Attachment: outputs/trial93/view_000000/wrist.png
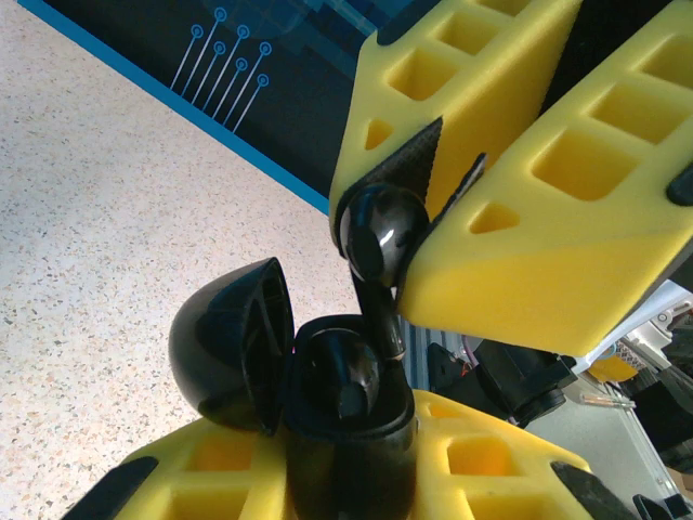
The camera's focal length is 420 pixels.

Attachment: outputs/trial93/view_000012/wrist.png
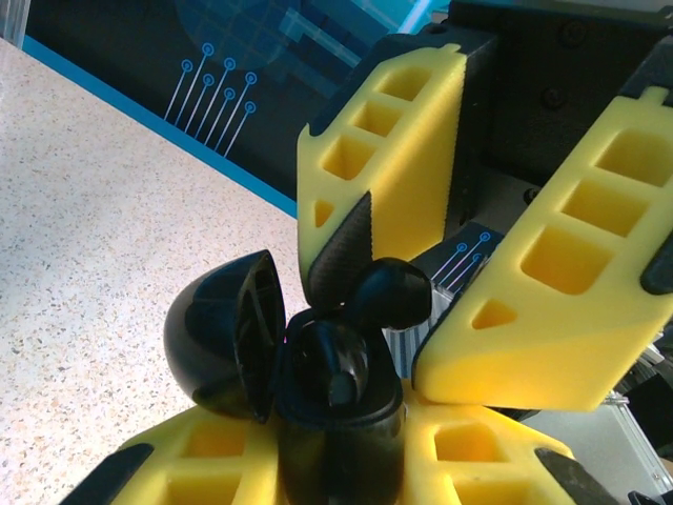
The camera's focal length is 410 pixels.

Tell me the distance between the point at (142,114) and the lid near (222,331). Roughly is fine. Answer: 689 mm
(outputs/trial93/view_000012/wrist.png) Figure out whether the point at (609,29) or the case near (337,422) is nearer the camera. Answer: the case near (337,422)
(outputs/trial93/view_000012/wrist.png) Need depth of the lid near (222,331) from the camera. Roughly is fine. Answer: 58 mm
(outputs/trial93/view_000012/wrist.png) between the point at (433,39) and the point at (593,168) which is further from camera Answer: the point at (433,39)
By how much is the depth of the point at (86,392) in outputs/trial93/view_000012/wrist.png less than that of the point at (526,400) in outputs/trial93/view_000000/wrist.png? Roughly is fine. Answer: 96 mm
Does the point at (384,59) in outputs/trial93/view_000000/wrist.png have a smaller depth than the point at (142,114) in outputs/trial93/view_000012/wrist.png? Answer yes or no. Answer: yes
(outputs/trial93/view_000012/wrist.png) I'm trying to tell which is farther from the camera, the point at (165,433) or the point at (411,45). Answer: the point at (411,45)
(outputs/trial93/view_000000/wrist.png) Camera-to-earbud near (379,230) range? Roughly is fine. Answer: 57 mm
